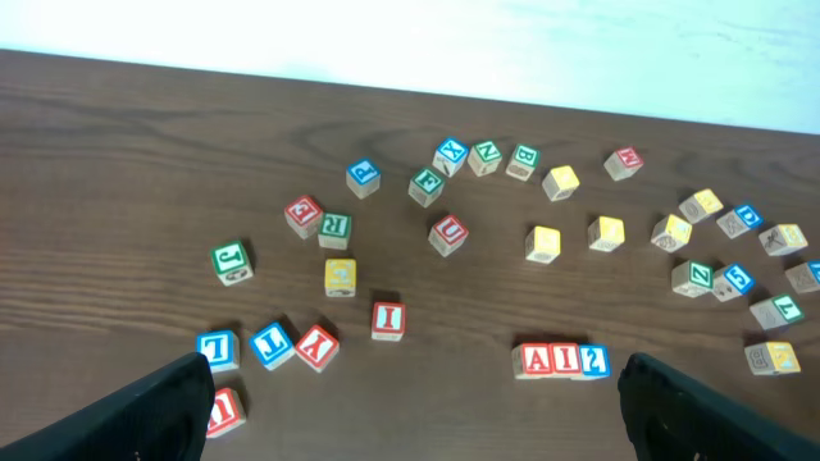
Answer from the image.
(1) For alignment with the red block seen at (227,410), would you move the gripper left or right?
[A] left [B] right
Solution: A
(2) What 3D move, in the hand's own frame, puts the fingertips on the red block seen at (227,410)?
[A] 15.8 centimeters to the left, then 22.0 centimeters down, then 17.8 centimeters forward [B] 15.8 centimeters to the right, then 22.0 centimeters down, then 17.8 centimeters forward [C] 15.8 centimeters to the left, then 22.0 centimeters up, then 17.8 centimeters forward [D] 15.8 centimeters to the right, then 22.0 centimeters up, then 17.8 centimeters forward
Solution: A
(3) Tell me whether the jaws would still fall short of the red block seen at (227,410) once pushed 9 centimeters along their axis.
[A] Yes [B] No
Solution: A
